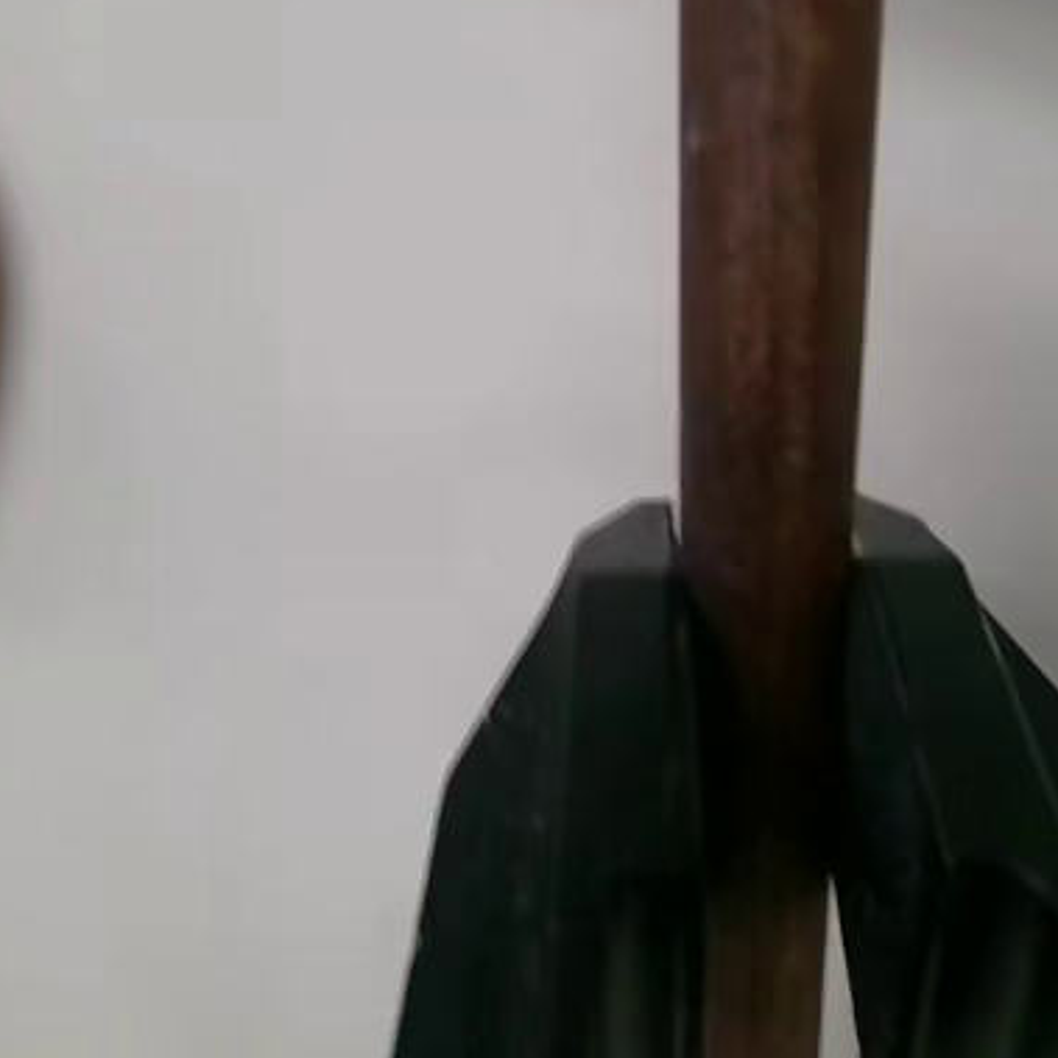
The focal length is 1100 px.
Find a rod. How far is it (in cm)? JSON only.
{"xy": [780, 185], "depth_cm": 6.8}
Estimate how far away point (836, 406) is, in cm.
7.2
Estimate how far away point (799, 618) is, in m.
0.073
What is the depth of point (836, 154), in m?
0.069
